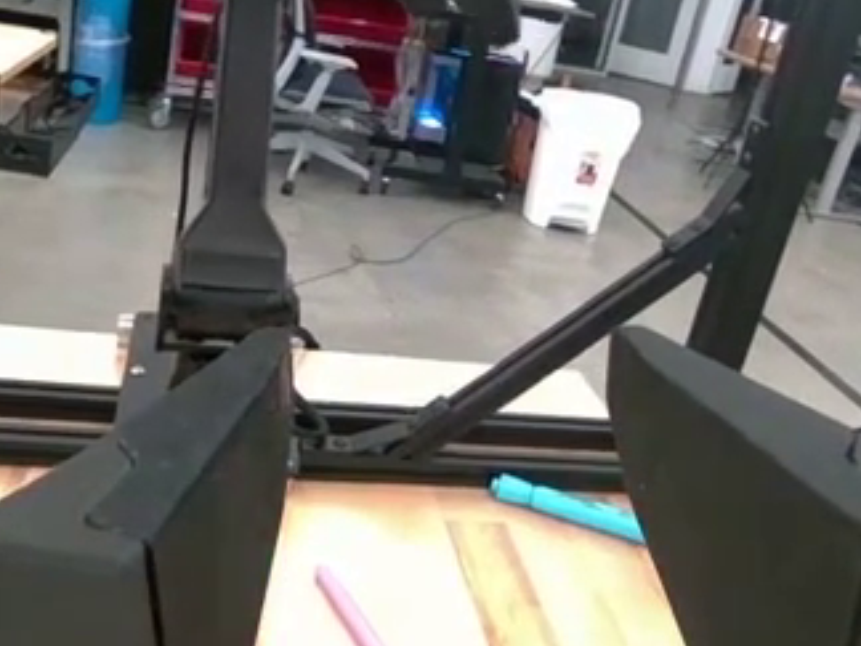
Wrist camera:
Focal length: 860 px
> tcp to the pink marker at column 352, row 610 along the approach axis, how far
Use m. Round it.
Approx. 0.29 m.
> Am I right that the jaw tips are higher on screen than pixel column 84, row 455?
Yes.
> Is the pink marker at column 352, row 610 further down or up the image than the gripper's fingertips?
The pink marker at column 352, row 610 is further down in the image.
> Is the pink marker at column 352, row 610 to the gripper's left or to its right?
Looks like left.
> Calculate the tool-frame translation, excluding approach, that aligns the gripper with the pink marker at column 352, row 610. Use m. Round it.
Go 0.03 m left and 0.32 m down.
